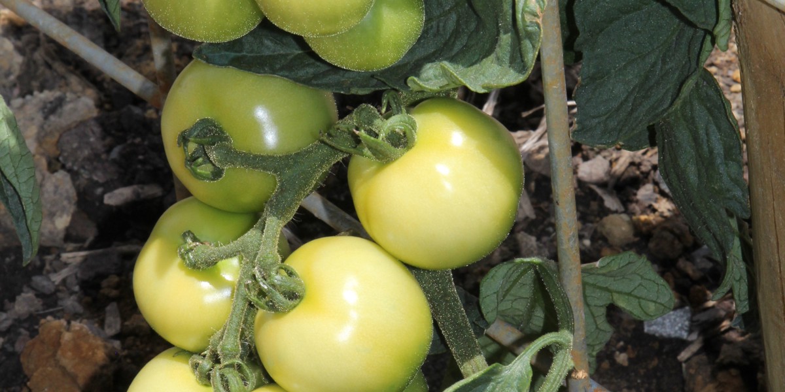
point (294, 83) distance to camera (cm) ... 51
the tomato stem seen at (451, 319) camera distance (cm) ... 52
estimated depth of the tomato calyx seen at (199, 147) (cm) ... 49
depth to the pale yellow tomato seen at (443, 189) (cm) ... 47
